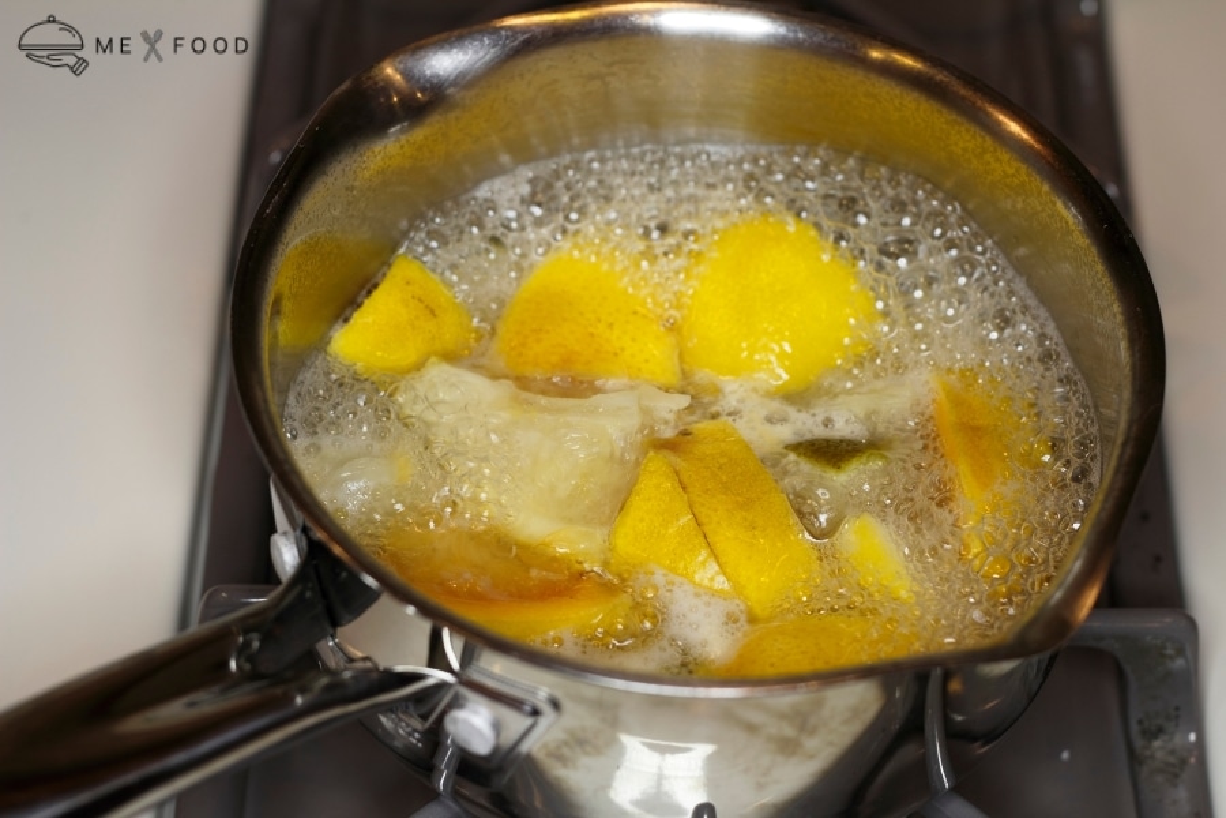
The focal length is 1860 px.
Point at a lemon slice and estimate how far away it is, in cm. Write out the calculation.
Position in the image: (743, 516)
Edge pixels: (692, 426), (792, 601)
Span in the image = sqrt((792 - 692)^2 + (601 - 426)^2) = 202 px
Physical span ≈ 3.7 cm
Depth = focal length * physical span / span in the image = 1860 * 3.7 / 202 = 34.1 cm
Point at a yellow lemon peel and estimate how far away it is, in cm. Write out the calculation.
Position in the image: (774, 306)
Edge pixels: (683, 311), (873, 300)
Span in the image = sqrt((873 - 683)^2 + (311 - 300)^2) = 190 px
Physical span ≈ 3.9 cm
Depth = focal length * physical span / span in the image = 1860 * 3.9 / 190 = 38.2 cm
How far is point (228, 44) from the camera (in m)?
0.452
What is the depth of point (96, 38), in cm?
45.6
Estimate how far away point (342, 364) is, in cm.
36.7
